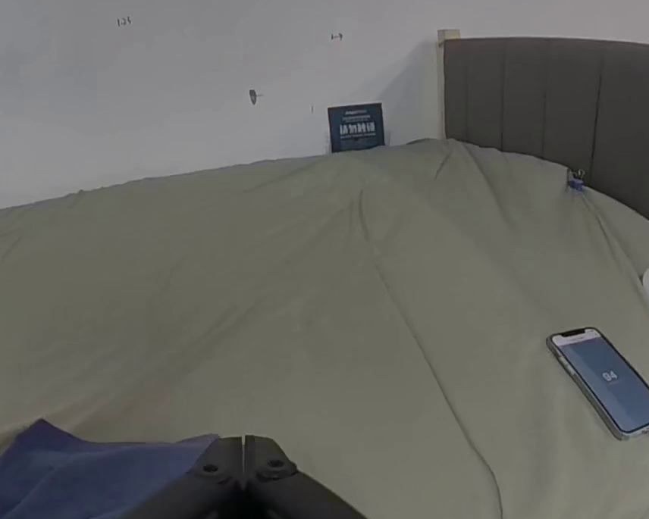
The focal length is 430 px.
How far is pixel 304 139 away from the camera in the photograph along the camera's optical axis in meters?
1.284

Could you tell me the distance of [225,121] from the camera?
120.0 centimetres

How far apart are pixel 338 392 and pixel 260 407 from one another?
0.071 metres

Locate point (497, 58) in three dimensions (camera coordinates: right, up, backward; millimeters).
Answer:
(437, 478, -936)

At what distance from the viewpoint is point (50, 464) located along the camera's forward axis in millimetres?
267

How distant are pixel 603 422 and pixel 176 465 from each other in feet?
1.170

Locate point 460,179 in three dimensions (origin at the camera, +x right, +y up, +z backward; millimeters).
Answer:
(276, 158, -837)

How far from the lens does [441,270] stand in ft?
1.817

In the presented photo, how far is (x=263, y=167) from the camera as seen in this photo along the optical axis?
42.37 inches

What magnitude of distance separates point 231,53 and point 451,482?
1181 millimetres

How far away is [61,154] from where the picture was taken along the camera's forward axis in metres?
1.096

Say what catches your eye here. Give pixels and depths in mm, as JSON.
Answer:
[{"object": "phone", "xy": [609, 383], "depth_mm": 352}]

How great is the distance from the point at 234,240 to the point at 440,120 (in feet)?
3.156

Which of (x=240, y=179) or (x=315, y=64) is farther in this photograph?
(x=315, y=64)

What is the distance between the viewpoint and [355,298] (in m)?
0.507

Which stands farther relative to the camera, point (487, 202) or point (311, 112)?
point (311, 112)

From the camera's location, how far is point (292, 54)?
3.842ft

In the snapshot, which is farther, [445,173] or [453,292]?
[445,173]
